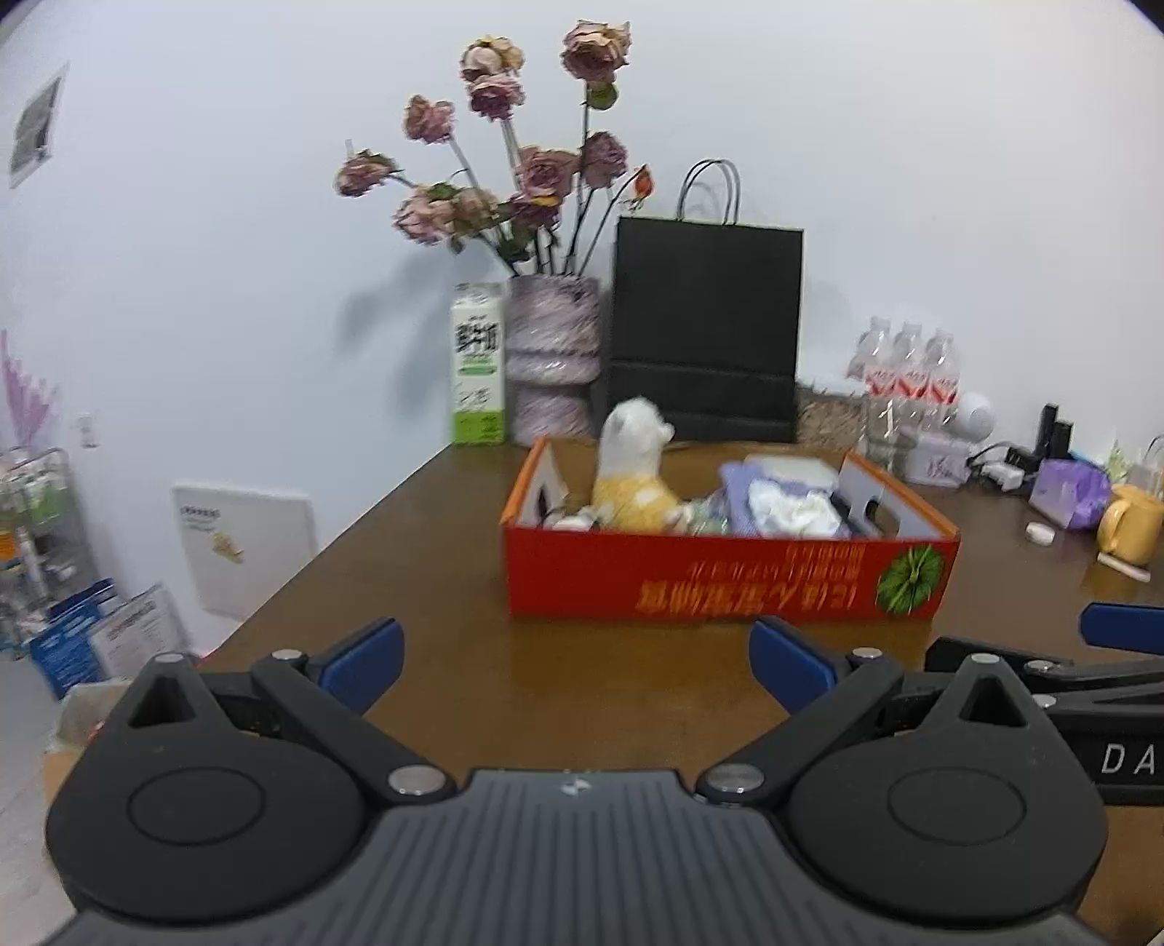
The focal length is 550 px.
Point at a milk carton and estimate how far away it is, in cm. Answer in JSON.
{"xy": [479, 364], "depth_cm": 75.1}
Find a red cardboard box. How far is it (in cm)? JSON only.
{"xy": [728, 575], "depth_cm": 33.9}
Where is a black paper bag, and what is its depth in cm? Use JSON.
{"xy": [706, 335], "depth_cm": 68.6}
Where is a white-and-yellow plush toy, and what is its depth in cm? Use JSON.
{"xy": [634, 474], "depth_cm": 45.7}
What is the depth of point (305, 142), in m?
0.750
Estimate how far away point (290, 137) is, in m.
0.748
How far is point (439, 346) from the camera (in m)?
0.852
